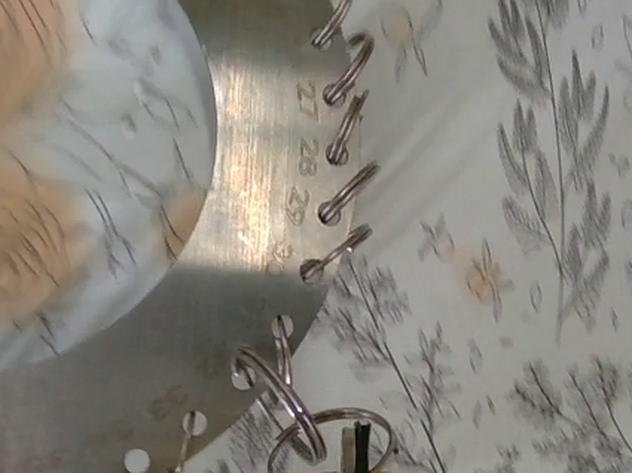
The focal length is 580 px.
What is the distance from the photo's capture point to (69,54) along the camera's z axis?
0.389ft

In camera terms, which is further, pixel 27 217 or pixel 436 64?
pixel 436 64

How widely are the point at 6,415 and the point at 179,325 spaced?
0.037 meters

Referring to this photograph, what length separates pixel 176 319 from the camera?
0.123 meters

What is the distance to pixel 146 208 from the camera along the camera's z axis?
4.81 inches

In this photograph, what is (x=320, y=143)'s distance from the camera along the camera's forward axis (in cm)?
13.3

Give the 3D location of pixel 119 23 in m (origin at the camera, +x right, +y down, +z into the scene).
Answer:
(-0.039, -0.042, 0.121)

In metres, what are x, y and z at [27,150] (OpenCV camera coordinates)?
(-0.056, -0.016, 0.116)

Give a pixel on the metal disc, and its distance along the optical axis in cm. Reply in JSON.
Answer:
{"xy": [255, 179], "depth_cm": 12.8}

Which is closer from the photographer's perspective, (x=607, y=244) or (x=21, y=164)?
(x=21, y=164)

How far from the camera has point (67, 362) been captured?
4.62 inches

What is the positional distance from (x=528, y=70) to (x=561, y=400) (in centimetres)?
8.7

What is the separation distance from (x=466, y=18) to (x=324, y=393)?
0.096 m

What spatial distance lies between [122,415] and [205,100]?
0.068 m

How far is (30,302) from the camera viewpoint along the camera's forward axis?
0.116 metres

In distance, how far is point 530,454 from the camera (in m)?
0.148

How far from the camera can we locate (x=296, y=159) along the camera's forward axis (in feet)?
0.430

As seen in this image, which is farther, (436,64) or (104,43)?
(436,64)
